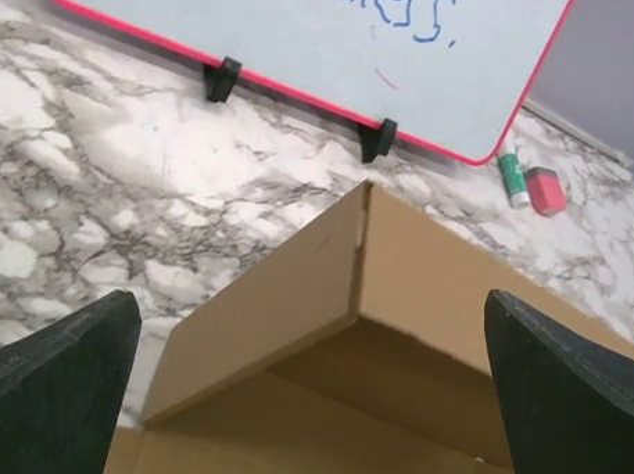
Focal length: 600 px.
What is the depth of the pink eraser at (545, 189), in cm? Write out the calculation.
Physical span ≈ 5.8 cm
Edge pixels: (538, 166), (553, 215)
Span in pixels = √((553 - 538)² + (215 - 166)²) = 51 px
Distance from the camera = focal length × physical span / span in pixels = 600 × 5.8 / 51 = 68.2 cm
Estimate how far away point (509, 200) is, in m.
0.653
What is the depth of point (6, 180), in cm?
32.9
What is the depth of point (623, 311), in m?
0.716
